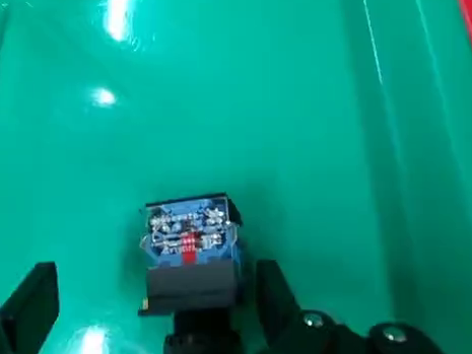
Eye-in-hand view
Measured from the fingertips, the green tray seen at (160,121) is 7 centimeters away.
